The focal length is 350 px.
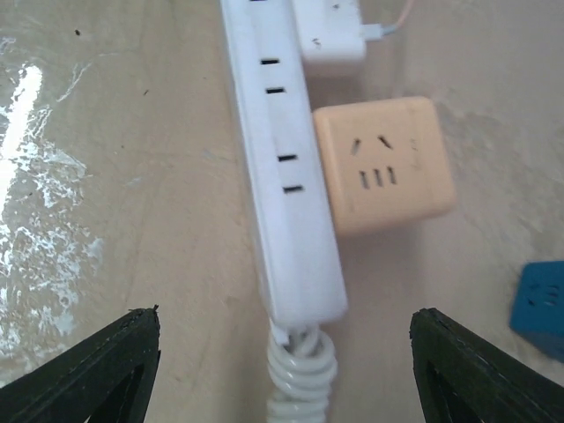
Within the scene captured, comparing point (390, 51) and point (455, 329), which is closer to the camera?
point (455, 329)

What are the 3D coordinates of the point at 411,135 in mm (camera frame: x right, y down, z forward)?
(57, -33, 152)

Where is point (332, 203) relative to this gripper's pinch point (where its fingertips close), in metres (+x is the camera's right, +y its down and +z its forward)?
(0.020, -0.036, 0.044)

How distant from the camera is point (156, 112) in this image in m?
0.208

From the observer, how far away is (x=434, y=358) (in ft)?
0.260

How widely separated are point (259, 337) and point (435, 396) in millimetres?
134

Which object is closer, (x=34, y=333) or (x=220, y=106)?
(x=34, y=333)

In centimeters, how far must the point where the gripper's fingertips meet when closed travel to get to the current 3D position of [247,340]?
11.4

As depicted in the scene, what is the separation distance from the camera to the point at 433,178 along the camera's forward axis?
0.151m

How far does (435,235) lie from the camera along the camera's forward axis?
0.261 metres

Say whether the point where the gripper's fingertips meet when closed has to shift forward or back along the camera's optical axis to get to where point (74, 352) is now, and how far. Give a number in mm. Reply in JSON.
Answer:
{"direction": "back", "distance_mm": 26}

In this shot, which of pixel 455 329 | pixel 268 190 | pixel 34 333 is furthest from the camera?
pixel 34 333

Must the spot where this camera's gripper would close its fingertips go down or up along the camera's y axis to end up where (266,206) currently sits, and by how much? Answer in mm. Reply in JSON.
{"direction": "up", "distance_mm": 34}

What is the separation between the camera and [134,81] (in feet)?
0.682

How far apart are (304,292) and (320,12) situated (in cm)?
14.0

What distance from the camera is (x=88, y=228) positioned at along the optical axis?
0.184m

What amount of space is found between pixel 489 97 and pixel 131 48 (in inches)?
11.92

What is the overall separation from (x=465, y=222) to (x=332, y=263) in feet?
0.612

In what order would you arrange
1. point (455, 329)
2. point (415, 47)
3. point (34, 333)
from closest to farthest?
point (455, 329) < point (34, 333) < point (415, 47)

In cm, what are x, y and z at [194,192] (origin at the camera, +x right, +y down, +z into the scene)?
(-5.3, -1.0, 20.6)

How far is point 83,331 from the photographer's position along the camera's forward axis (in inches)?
6.81

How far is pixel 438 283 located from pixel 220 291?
0.160 metres

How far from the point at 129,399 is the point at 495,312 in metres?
0.276

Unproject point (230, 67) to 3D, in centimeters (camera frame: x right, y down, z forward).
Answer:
(-2.2, -6.1, 14.7)

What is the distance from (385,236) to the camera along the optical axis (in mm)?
245

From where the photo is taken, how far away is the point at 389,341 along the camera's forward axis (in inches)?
9.05

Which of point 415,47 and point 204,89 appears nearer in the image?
point 204,89
